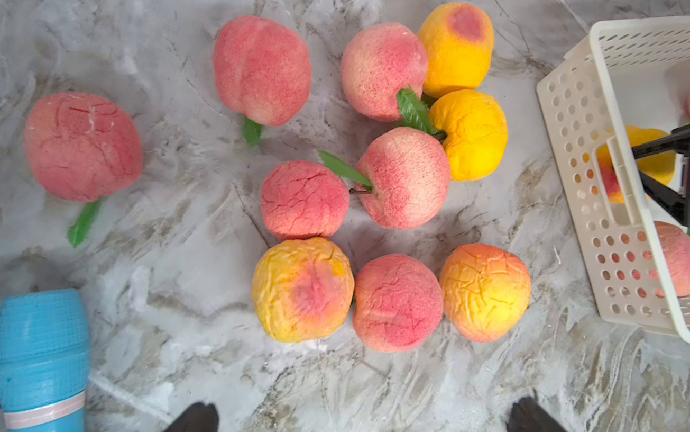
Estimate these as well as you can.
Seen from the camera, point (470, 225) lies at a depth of 32.7 cm.
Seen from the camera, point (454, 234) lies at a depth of 32.2 cm.
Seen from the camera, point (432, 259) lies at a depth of 31.4 cm.
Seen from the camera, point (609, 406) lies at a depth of 32.8 cm.
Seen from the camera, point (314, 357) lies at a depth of 28.2 cm.
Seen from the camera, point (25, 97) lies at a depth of 27.1 cm.
